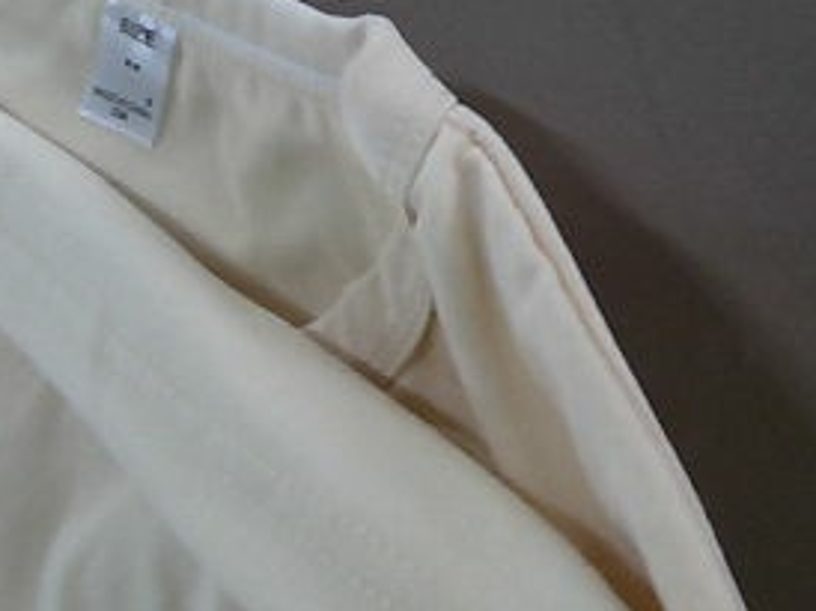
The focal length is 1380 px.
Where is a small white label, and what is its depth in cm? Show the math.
Location: (135, 67)
Edges: (116, 132), (147, 13)
Apparent size = sqrt((147 - 116)**2 + (132 - 13)**2) = 123 px
Actual size ~ 2.4 cm
Distance from the camera = focal length * actual size / apparent size = 1380 * 2.4 / 123 = 26.9 cm
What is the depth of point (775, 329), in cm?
24.0
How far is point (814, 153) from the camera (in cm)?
23.6
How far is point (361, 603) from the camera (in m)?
0.220
